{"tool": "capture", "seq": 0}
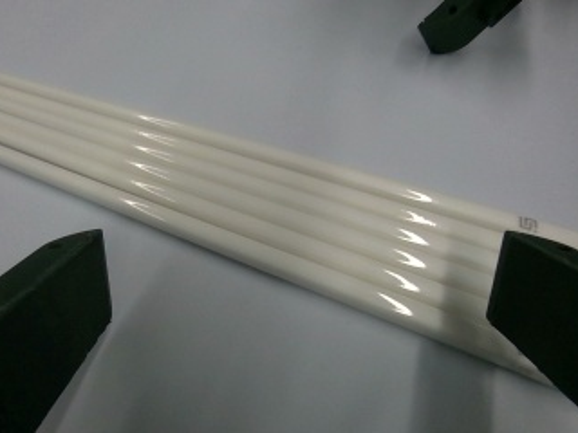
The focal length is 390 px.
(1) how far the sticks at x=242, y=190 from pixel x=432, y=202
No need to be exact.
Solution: That's roughly 2 inches.
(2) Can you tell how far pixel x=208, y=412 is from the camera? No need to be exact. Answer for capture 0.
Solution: Looks like 4 inches.
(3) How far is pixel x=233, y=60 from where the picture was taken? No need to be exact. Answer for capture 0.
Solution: Depth: 6 inches.
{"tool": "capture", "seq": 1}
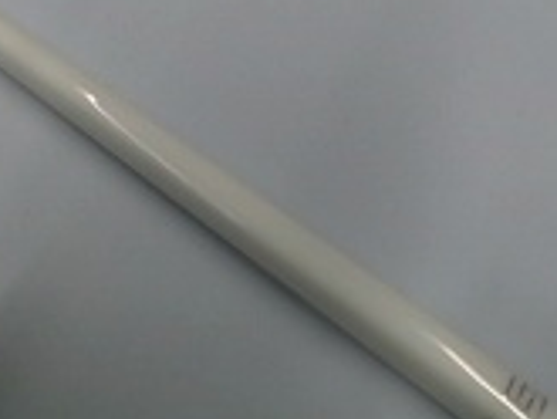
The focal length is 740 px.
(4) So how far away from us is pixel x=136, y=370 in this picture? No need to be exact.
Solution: I'd estimate 4 inches.
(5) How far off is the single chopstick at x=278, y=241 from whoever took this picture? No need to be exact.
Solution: Roughly 4 inches.
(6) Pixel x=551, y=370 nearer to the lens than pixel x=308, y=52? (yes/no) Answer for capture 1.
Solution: Yes.
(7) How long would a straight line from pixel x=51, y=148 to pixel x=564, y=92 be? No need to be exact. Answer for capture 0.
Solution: They're about 7 inches apart.
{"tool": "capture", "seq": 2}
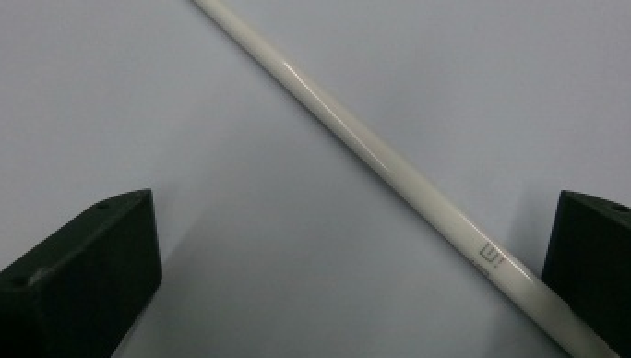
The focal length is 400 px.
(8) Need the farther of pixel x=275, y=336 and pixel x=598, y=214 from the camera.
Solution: It would be pixel x=275, y=336.
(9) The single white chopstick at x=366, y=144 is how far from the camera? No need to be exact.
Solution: Its depth is about 5 inches.
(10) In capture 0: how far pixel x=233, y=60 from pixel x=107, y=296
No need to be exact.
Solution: 4 inches
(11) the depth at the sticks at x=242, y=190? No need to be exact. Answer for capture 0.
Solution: Looks like 5 inches.
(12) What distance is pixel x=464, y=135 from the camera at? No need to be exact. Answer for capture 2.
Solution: 5 inches from the camera.
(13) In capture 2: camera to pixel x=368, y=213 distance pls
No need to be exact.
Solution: 5 inches from the camera.
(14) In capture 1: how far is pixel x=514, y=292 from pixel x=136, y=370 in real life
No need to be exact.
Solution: I'd say 2 inches.
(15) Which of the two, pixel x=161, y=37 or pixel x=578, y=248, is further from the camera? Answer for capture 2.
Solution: Pixel x=161, y=37 is further.
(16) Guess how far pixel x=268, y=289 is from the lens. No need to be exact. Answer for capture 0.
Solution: About 4 inches from the camera.
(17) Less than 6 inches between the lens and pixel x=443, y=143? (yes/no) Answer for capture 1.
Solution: Yes.
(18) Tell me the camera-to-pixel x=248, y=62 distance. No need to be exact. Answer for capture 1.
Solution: It's about 5 inches away.
